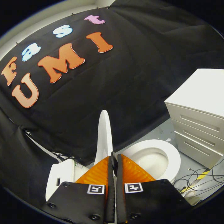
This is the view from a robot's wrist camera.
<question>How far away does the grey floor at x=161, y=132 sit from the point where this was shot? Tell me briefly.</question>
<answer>The grey floor at x=161, y=132 sits 1423 mm from the camera.</answer>
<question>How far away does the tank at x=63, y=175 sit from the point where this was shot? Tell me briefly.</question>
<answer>The tank at x=63, y=175 sits 422 mm from the camera.</answer>
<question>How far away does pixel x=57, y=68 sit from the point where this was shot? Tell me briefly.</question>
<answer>Pixel x=57, y=68 sits 833 mm from the camera.</answer>
